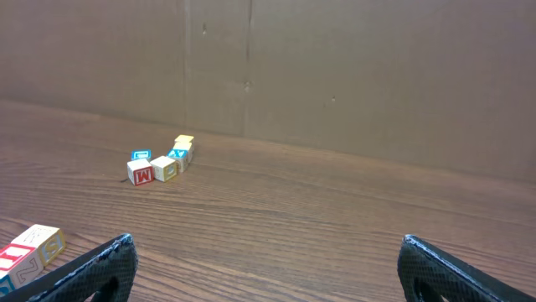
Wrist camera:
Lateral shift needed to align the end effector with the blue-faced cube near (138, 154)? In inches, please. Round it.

left 9 inches

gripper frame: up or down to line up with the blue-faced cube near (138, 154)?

down

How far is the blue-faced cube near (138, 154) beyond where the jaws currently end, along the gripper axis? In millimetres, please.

~347 millimetres

